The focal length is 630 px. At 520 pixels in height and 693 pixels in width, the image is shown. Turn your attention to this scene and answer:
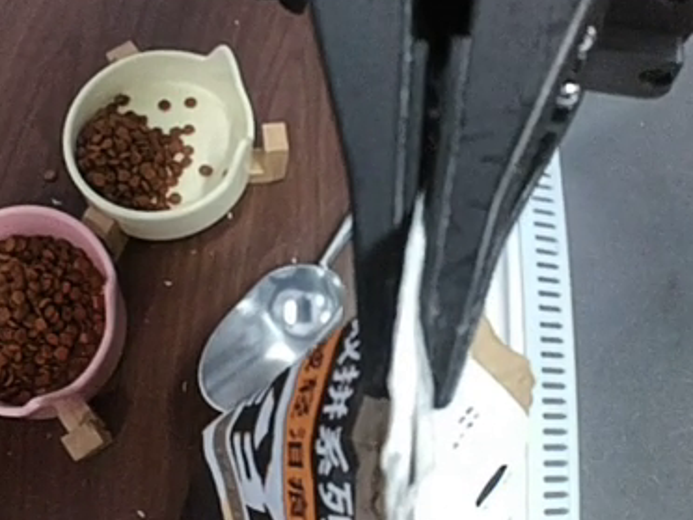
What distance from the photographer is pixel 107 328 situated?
0.33 meters

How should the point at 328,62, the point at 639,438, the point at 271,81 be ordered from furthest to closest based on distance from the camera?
the point at 271,81
the point at 639,438
the point at 328,62

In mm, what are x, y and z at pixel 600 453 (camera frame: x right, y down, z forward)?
(176, 138, 402)

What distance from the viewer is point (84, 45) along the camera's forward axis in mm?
462

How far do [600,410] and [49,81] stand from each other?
1.592ft

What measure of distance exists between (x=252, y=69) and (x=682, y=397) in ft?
1.38

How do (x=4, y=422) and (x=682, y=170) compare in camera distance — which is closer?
(x=4, y=422)

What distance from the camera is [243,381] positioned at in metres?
0.37

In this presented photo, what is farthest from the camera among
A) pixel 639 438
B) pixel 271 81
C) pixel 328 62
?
pixel 271 81

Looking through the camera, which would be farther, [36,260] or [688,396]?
[688,396]

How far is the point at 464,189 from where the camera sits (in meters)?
0.09

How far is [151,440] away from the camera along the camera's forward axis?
0.37m

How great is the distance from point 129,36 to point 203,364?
0.913 feet

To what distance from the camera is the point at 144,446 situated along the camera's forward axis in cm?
36.6

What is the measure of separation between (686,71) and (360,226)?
0.60 metres

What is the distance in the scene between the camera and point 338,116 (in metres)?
0.09

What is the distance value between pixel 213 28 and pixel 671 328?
0.44 meters

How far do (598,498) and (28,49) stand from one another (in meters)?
0.56

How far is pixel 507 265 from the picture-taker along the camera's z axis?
0.44 meters

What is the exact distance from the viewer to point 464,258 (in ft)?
0.28

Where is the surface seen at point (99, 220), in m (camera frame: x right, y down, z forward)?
(-0.154, -0.023, 0.371)

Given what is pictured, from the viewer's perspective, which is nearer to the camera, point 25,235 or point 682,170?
point 25,235

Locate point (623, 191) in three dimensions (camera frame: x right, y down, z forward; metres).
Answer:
(0.230, -0.056, 0.485)
